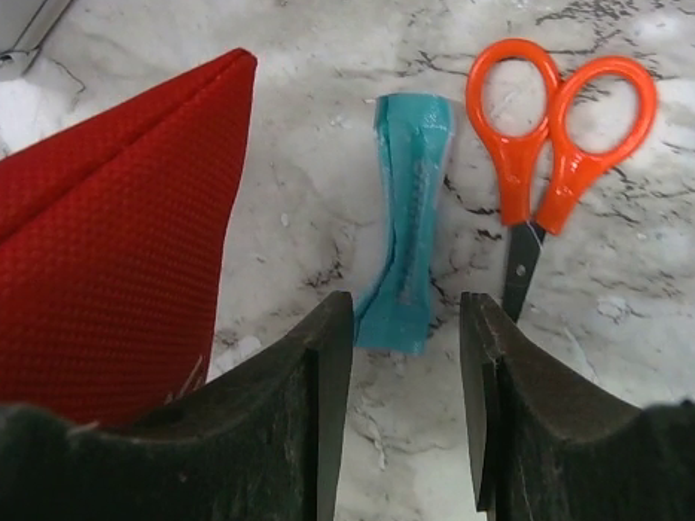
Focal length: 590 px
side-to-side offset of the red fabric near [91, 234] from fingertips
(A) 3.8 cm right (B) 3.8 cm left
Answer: (B) 3.8 cm left
